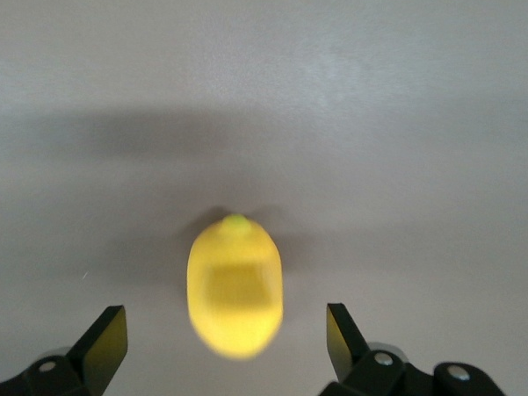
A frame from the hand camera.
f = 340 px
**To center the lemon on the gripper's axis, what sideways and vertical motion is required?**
0.1 inches to the right; 0.2 inches up

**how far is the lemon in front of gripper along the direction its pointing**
1.2 inches

